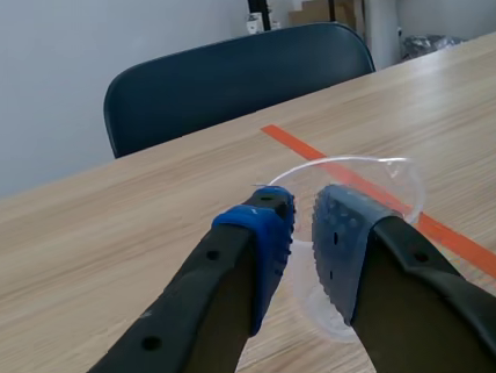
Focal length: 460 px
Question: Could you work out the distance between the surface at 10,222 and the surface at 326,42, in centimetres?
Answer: Roughly 54.1 cm

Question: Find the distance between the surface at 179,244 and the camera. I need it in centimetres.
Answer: Roughly 40.2 cm

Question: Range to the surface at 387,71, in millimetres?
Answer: Roughly 719 mm

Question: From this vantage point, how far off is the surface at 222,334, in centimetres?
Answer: Roughly 10.4 cm

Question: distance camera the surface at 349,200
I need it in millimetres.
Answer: Roughly 137 mm

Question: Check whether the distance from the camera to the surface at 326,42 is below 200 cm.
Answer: Yes

